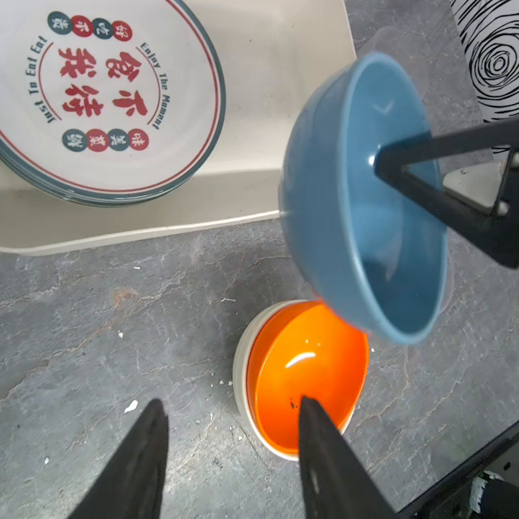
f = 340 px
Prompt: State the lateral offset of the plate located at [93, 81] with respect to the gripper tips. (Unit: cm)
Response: 11cm to the left

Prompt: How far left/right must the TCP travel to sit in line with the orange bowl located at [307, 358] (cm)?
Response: 7cm to the right

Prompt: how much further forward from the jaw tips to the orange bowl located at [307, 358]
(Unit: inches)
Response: ~6in

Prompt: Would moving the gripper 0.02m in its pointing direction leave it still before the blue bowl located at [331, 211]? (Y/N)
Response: Y

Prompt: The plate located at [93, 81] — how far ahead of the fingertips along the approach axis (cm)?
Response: ~25cm

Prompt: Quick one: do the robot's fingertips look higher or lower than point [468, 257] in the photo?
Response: lower

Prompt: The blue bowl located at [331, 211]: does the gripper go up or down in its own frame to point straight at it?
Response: up

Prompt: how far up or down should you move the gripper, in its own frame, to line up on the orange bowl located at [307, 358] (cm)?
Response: 15cm down

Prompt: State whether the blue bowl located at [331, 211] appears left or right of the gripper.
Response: right

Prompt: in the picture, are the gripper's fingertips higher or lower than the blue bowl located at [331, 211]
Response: lower

